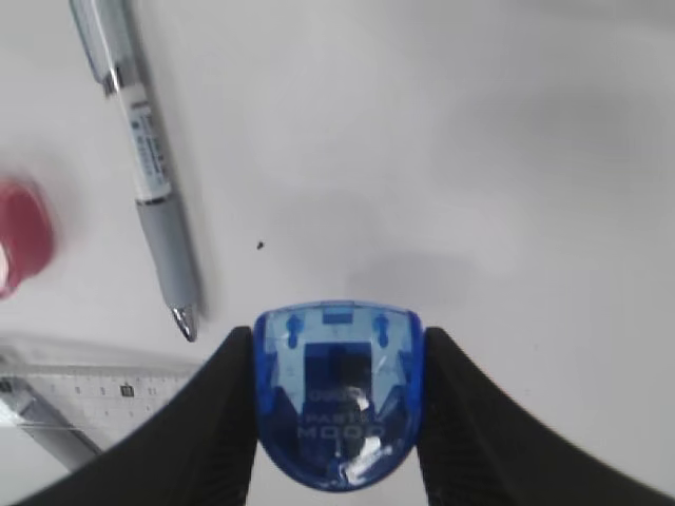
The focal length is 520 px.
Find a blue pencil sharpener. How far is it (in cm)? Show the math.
Location: (338, 396)
Endpoints: (256, 396), (422, 396)
Size in pixels = 422 − 256 = 166 px
True size ≈ 3.3 cm
Distance from the camera = focal length × true size / size in pixels = 520 × 3.3 / 166 = 10.3 cm
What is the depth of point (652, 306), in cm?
16.4
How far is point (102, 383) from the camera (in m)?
0.207
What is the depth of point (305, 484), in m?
0.110
